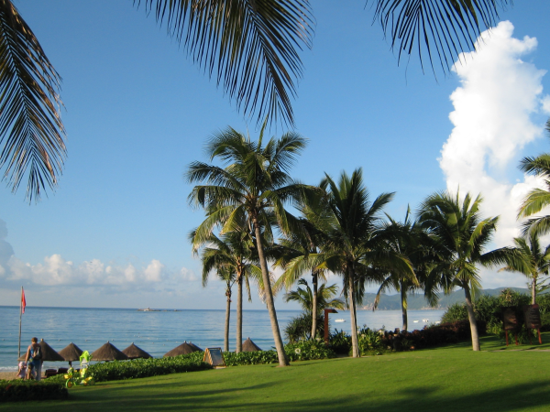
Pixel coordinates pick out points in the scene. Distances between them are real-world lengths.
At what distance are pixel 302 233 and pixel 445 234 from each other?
23.8 ft

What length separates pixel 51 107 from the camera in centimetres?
381

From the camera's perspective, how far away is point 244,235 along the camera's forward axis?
23940 millimetres

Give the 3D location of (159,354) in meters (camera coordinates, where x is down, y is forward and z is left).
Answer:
(16.80, 53.40, 13.03)

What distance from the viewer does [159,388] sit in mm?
12931

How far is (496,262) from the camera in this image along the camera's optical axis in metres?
21.0

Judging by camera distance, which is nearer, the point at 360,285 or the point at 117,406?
the point at 117,406

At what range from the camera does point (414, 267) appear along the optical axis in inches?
973

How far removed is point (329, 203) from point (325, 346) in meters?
6.64

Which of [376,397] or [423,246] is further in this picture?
[423,246]

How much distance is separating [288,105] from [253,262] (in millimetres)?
23614

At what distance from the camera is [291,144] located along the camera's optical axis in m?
18.5

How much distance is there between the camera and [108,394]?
12518mm

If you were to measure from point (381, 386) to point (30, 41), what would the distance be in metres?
10.5

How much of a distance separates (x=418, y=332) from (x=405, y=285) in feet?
8.53

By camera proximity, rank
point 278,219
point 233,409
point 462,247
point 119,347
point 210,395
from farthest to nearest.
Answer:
point 119,347, point 462,247, point 278,219, point 210,395, point 233,409

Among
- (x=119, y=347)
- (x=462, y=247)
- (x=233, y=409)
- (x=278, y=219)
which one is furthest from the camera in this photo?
(x=119, y=347)

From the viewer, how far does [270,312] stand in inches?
709

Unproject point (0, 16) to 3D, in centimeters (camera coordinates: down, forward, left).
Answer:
(-140, 355, 202)

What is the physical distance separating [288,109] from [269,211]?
823 inches

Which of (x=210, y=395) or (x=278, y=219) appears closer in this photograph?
(x=210, y=395)

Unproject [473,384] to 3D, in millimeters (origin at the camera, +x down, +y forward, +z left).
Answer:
(4197, 10805, -4676)

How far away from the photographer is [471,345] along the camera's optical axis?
23608 millimetres
